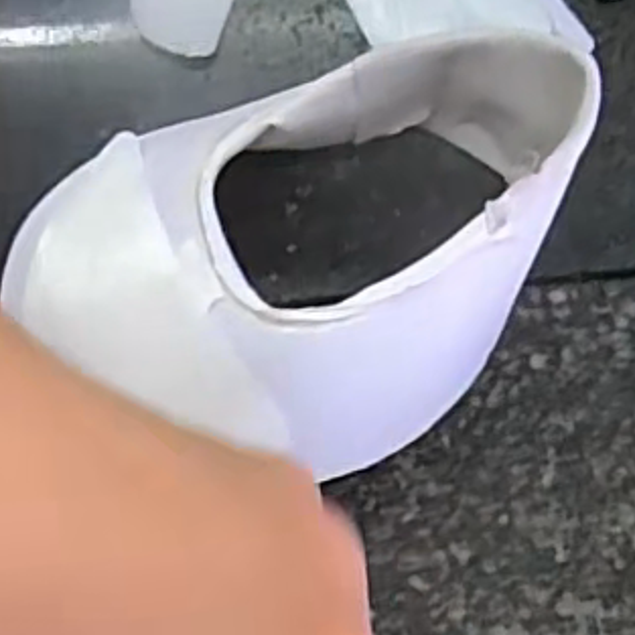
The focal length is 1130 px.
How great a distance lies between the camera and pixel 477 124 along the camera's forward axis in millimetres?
361

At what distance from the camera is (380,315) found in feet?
0.968

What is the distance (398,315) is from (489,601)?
3.15 inches

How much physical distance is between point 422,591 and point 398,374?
5.8 cm

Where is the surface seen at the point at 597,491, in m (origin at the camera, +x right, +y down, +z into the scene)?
(0.078, 0.049, 0.318)

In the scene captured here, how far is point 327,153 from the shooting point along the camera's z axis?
363 millimetres

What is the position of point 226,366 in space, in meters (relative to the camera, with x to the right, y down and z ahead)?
(-0.024, 0.013, 0.305)

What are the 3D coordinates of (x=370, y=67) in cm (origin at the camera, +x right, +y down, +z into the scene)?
(1.5, -7.2, 32.5)

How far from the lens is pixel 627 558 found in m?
0.310

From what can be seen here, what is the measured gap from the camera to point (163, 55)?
38.0 cm

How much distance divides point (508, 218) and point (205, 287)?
0.084 metres

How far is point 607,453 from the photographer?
0.323 m

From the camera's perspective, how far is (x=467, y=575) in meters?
0.306

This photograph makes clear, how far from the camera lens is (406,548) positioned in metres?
0.307

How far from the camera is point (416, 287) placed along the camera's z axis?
296 millimetres
